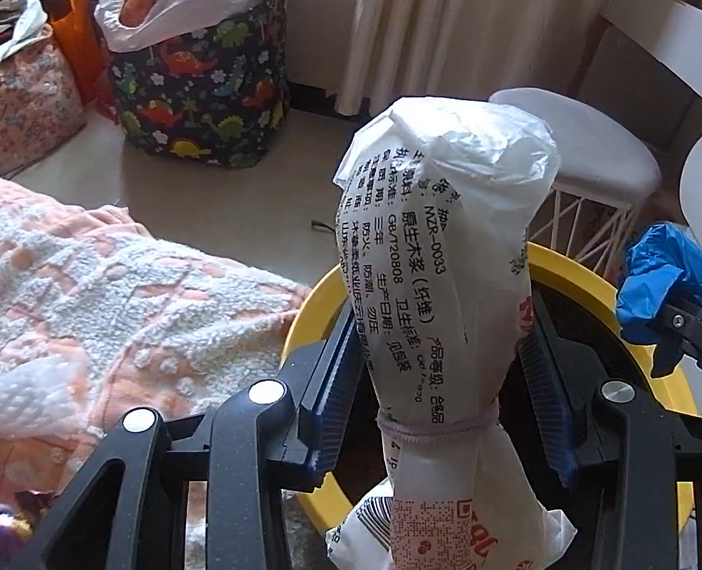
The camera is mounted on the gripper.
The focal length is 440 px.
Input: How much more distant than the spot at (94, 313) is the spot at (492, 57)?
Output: 79.0 cm
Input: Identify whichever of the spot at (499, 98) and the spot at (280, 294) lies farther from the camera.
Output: the spot at (499, 98)
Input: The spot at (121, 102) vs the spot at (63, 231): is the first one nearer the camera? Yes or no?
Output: no
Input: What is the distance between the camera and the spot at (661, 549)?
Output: 4.0 cm
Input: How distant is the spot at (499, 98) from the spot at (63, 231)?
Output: 71.5 cm
